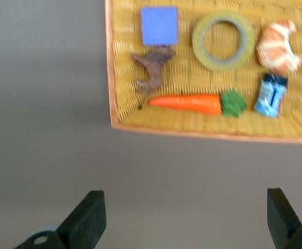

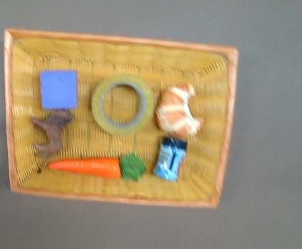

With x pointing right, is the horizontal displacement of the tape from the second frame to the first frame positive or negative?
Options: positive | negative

positive

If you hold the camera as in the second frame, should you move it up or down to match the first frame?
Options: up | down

down

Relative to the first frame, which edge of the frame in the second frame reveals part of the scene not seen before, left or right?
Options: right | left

right

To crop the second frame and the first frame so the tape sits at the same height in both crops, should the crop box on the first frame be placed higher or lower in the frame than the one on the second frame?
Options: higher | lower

higher

